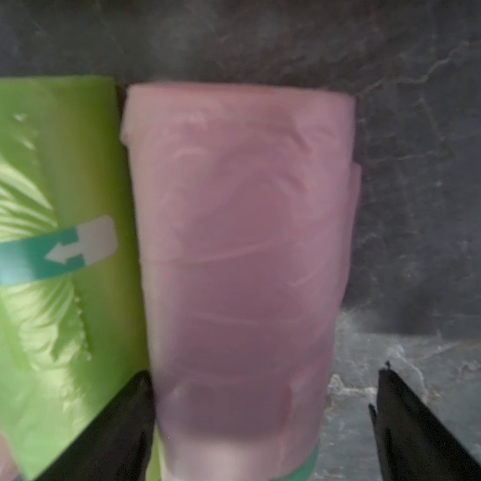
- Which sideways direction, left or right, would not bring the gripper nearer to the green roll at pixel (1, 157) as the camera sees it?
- Right
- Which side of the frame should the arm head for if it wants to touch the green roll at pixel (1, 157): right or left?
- Left
